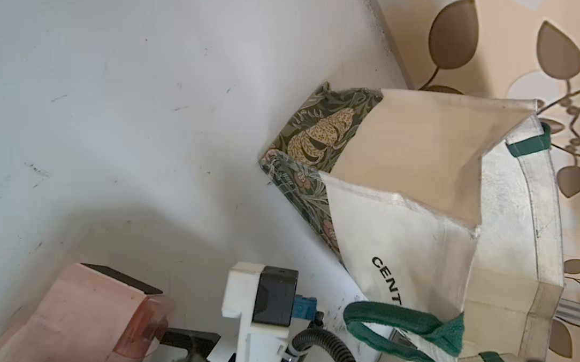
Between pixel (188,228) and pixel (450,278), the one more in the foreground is pixel (450,278).
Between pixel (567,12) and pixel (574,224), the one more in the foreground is pixel (567,12).
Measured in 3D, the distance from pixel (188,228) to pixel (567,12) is 46 centimetres.
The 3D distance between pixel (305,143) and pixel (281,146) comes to 3 centimetres.
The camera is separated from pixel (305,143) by 36 centimetres.
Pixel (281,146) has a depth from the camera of 38 centimetres.
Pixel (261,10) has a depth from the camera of 36 centimetres.
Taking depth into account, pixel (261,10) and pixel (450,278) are 29 centimetres apart.
